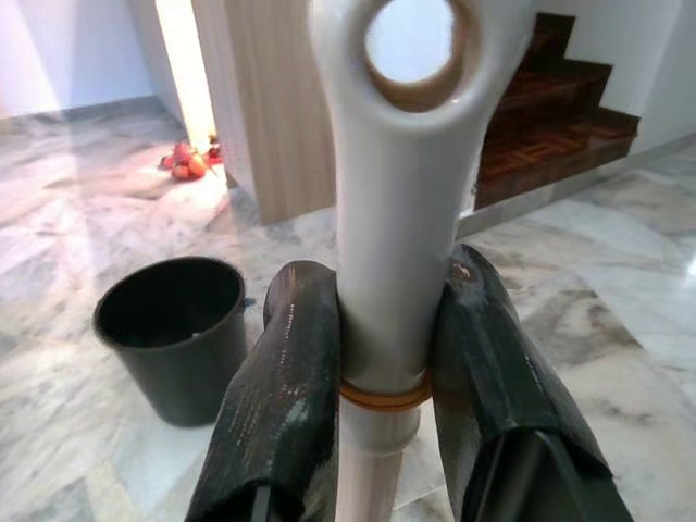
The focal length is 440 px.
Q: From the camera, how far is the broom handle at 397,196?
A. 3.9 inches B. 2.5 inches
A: B
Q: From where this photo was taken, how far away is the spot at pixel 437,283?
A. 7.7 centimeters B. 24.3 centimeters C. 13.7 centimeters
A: A
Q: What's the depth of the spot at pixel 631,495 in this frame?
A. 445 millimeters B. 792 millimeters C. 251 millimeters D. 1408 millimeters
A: B
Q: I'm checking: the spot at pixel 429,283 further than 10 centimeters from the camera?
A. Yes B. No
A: B
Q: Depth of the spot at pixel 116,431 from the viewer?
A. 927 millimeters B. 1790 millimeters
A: A
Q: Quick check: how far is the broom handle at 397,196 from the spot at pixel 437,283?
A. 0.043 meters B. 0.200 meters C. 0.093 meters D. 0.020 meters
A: D
